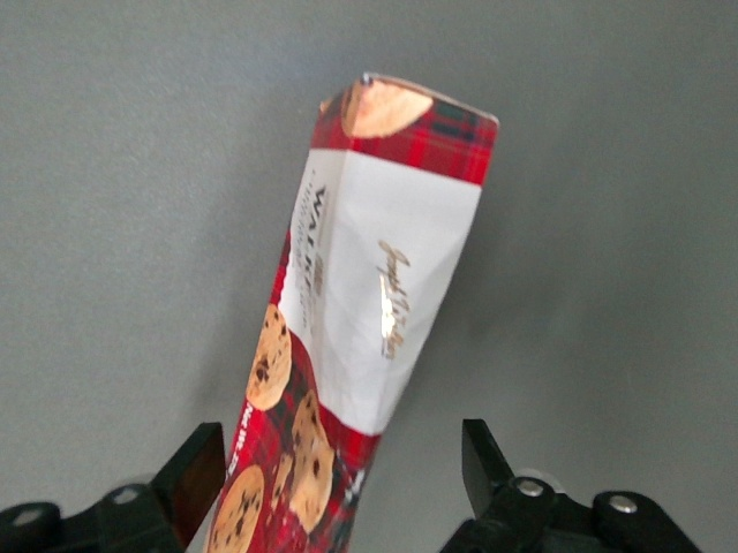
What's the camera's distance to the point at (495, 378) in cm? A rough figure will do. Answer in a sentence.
The point at (495, 378) has a depth from the camera of 23 centimetres.
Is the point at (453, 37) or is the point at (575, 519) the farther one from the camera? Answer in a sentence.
Out of the point at (453, 37) and the point at (575, 519), the one further from the camera is the point at (453, 37).
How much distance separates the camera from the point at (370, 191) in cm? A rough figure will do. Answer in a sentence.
The point at (370, 191) appears at a camera distance of 12 centimetres.
